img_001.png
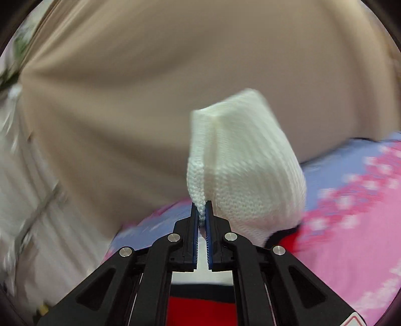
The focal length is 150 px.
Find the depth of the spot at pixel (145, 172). 60.1 centimetres
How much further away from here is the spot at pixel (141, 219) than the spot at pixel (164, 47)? 53.1 centimetres
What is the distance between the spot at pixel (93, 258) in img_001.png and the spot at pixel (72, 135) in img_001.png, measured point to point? 67.8 centimetres
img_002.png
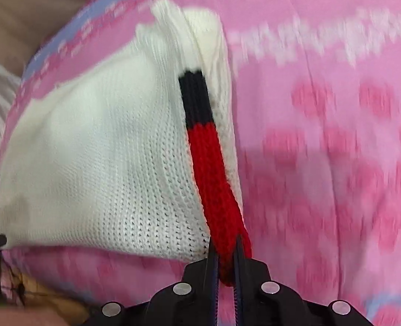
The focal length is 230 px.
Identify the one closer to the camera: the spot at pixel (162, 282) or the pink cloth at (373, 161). the pink cloth at (373, 161)
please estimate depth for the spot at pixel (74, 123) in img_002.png 21.2 centimetres
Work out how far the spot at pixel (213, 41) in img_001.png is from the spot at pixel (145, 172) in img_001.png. 52.0 centimetres
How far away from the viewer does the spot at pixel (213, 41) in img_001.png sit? 23.2 centimetres
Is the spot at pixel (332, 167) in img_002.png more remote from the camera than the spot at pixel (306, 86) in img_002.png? no
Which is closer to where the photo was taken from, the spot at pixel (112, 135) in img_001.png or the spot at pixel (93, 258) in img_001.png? the spot at pixel (112, 135) in img_001.png
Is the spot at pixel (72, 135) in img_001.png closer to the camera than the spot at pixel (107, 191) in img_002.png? no
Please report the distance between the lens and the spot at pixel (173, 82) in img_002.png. 16.0 centimetres
